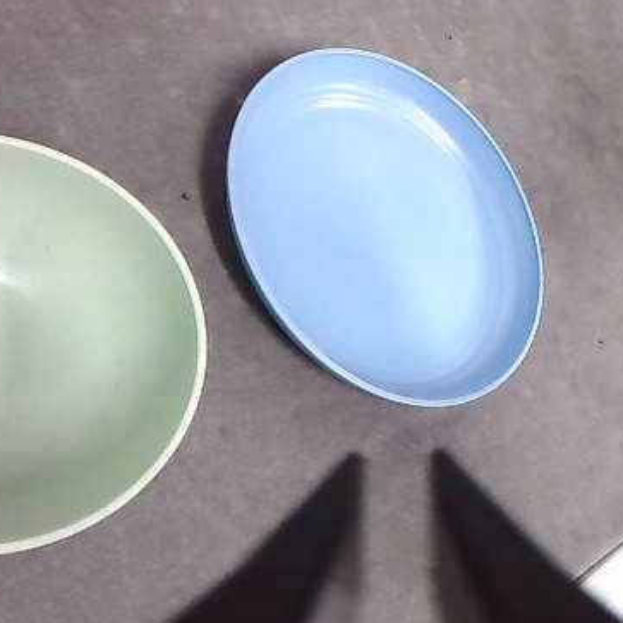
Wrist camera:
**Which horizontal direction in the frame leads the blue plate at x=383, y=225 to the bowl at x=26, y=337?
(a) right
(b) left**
b

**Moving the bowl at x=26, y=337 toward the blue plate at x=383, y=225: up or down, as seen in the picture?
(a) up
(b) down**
a

